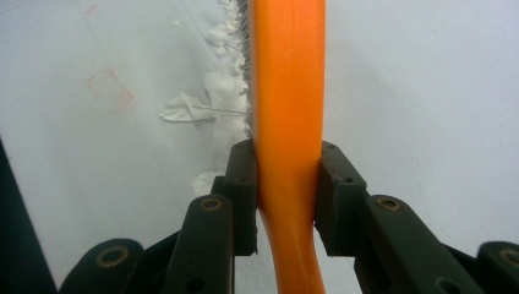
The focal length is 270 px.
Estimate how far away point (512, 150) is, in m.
0.23
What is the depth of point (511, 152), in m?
0.23
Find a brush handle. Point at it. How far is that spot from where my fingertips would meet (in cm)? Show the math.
Where the fingertips would meet: pixel (280, 162), depth ≈ 11.2 cm
Brush handle: pixel (287, 21), depth ≈ 7.8 cm
Forward = object depth - fingertip depth = 7.8 - 11.2 = -3.4 cm
Right of the fingertips ≈ -0.1 cm
Down from the fingertips ≈ -4.3 cm
Total distance = √(forward² + right² + down²) = √((-3.4)² + (-0.1)² + (-4.3)²) = 5.5 cm
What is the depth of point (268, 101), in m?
0.08
